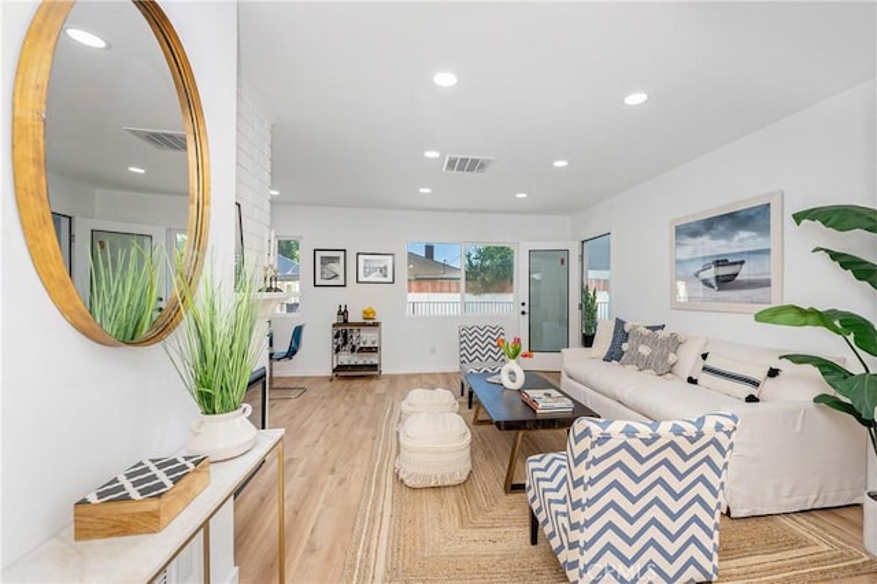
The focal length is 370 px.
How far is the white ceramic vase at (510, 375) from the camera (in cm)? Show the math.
Edges: (512, 359), (512, 390)
Real size: about 24.1 cm
Size in the image = 390 - 359 = 31 px
Distance from the camera = focal length * real size / size in the image = 370 * 24.1 / 31 = 287.6 cm
